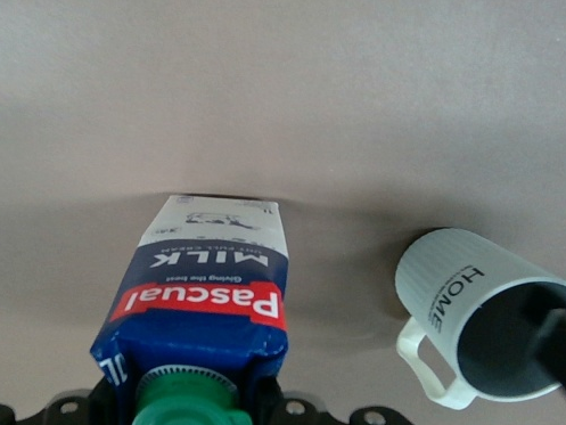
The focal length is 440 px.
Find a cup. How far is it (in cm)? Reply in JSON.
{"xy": [469, 293], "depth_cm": 24.9}
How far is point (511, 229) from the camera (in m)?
0.329
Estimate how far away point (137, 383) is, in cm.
13.2
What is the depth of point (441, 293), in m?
0.272
